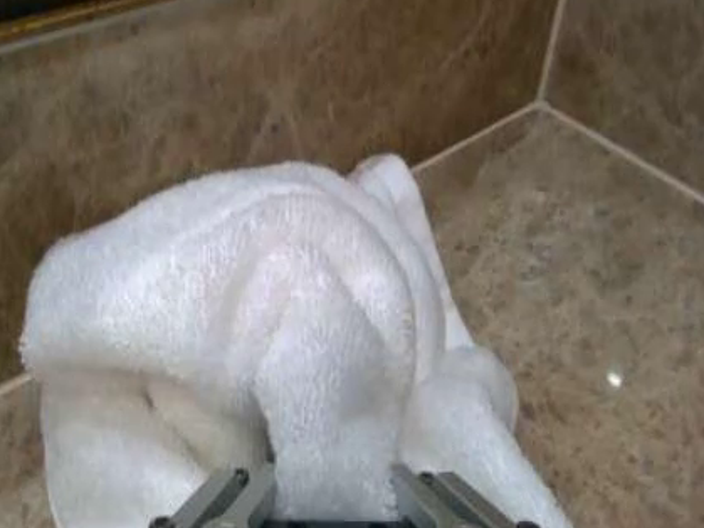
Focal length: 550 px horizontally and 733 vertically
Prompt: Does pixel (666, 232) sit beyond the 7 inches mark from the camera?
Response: yep

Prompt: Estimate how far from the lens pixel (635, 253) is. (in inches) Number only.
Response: 13.5

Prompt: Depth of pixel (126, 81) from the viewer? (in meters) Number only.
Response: 0.227

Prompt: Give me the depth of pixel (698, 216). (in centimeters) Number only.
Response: 36.8

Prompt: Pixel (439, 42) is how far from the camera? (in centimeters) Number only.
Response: 34.2

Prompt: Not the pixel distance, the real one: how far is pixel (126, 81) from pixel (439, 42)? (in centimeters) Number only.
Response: 19.2

